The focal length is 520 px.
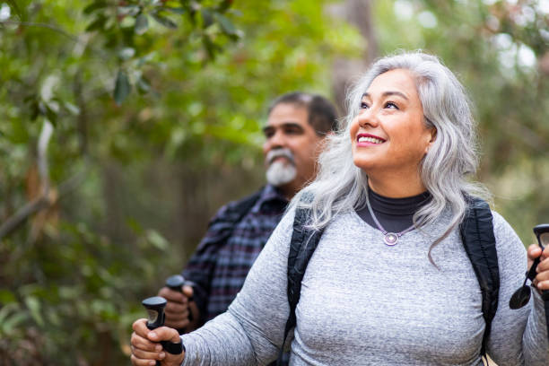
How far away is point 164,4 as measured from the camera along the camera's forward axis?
7.19ft

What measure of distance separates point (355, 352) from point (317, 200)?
559 mm

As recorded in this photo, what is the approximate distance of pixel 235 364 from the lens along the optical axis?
5.90 ft

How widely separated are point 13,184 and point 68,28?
48.3 inches

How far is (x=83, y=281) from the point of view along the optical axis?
3846mm

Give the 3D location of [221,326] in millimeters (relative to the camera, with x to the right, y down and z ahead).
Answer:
(-188, 505, 1825)

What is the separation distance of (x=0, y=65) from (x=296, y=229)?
5.72 ft

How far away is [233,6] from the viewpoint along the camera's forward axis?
3602 mm

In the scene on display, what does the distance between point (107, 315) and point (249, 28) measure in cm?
256

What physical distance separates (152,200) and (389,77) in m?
6.83

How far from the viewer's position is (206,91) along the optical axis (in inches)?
162

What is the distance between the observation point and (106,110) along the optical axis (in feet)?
13.4

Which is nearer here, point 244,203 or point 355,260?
point 355,260

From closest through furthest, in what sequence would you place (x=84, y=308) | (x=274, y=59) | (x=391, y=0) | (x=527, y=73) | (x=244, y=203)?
(x=244, y=203), (x=84, y=308), (x=274, y=59), (x=527, y=73), (x=391, y=0)

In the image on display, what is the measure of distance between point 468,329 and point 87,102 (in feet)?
9.48

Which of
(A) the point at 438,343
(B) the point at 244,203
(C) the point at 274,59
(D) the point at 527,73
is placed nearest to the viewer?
(A) the point at 438,343

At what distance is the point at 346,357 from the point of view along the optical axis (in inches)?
65.8

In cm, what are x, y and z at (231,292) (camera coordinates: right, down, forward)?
(-22, 57, 267)

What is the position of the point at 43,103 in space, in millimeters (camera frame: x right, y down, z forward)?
(-1025, -352, 2297)

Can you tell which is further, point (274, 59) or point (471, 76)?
point (471, 76)

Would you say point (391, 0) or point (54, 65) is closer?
point (54, 65)

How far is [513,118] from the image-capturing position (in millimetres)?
7504

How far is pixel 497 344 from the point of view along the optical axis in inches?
66.9
